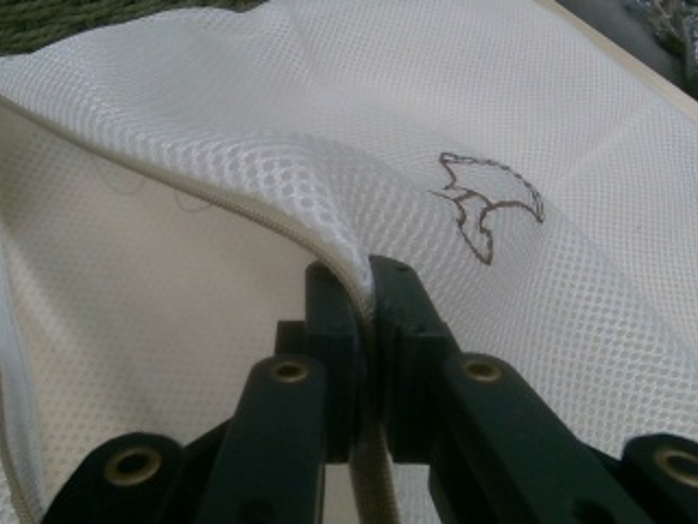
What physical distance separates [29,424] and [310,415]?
0.150 m

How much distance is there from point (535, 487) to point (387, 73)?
294 millimetres

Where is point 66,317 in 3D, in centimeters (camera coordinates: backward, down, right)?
(-18.0, 2.2, -11.3)

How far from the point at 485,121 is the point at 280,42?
0.139 m

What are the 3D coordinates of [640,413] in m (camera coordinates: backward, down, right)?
(-0.209, 0.064, 0.122)

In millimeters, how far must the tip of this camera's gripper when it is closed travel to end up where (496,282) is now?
124

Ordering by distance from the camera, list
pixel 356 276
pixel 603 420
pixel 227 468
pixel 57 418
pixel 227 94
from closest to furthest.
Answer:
1. pixel 227 468
2. pixel 356 276
3. pixel 57 418
4. pixel 603 420
5. pixel 227 94

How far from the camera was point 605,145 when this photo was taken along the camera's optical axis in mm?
322

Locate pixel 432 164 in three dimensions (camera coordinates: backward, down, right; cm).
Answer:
(-26.9, -5.4, 4.6)

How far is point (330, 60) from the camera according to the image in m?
0.299

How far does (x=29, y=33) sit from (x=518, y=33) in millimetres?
314

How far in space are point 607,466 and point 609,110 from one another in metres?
0.338

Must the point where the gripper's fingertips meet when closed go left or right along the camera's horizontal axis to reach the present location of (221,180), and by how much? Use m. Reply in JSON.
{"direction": "left", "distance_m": 0.030}

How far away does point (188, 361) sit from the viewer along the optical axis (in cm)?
18.2

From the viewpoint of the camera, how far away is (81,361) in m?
0.174

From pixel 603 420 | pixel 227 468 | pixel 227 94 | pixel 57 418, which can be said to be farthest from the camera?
pixel 227 94

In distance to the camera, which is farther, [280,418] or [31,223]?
[31,223]

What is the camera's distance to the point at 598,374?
215mm

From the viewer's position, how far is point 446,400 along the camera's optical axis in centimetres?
6.8

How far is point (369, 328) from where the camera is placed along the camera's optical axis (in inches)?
3.56

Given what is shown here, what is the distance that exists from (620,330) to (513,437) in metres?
0.192

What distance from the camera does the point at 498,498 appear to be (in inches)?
2.10

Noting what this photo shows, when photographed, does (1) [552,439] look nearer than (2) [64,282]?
Yes

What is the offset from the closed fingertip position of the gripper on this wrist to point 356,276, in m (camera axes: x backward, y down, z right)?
(0.017, -0.004, 0.002)

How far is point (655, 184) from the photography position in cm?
31.3

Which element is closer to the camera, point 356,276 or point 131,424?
point 356,276

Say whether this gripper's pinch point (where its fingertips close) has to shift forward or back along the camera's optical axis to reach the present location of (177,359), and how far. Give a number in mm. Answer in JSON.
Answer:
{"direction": "forward", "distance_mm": 69}
